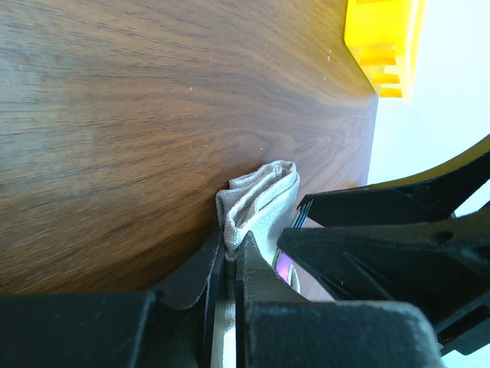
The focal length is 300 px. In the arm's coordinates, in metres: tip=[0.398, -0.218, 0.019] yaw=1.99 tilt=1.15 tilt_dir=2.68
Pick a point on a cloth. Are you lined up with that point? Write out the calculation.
Cloth: pixel (259, 199)
Going straight down, the gripper lands at: (218, 232)
Offset right in the picture ≈ 0.000 m
Offset up in the picture ≈ 0.021 m
Picture right, in the arm's axes = (cos(yaw), sin(yaw)) = (cos(1.99), sin(1.99)) = (-0.407, 0.913)
Picture up, in the arm's axes = (-sin(yaw), cos(yaw)) = (-0.913, -0.407)
Move = offset right · picture right + offset up · picture up = 0.000 · (-0.407, 0.913) + 0.021 · (-0.913, -0.407) = (-0.019, -0.009) m
Goal = tip + move = (0.398, -0.218) + (-0.019, -0.009) = (0.379, -0.227) m
Distance to move = √((-0.019)² + (-0.009)²) = 0.021 m
Lined up (within 0.02 m)? 0.021 ≥ 0.02, so no
